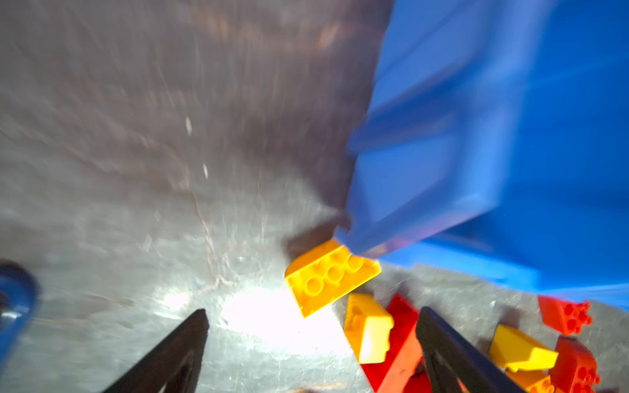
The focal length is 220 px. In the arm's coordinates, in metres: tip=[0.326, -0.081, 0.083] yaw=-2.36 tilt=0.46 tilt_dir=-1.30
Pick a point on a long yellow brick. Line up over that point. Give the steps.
Long yellow brick: pixel (331, 275)
Going straight down, the gripper lands at: (290, 268)
Error right in the image: about 0.028 m
Error up in the image: about -0.005 m
Image right, in the arm's axes = (cos(yaw), sin(yaw)) = (cos(-2.36), sin(-2.36)) = (-0.710, -0.704)
Image up, in the arm's axes = (-sin(yaw), cos(yaw)) = (0.704, -0.710)
Move = error right * image right + error up * image up = 0.028 * (-0.710, -0.704) + (-0.005) * (0.704, -0.710) = (-0.023, -0.016) m
Target = tip + move = (0.326, -0.081) + (-0.023, -0.016) = (0.303, -0.097) m
Distance to move = sqrt((-0.023)^2 + (-0.016)^2) = 0.028 m
Already lined up (within 0.02 m)? 0.028 >= 0.02, so no
